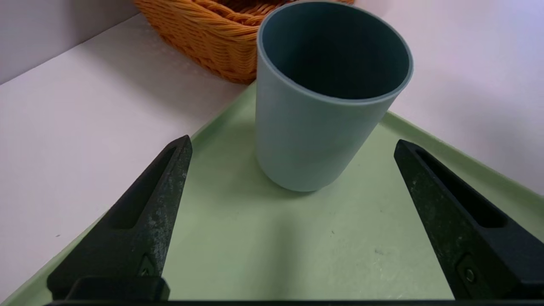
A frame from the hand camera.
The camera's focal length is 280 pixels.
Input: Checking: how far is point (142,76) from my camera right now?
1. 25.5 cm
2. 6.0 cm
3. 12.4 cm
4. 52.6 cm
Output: 1
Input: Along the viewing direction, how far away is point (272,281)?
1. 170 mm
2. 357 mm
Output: 1
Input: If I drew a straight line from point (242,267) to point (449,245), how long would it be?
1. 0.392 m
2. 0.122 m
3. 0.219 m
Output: 2
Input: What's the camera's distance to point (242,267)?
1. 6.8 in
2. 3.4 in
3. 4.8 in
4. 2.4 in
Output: 1
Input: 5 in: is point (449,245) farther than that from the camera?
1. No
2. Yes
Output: 1
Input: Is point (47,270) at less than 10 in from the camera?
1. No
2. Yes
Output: 2
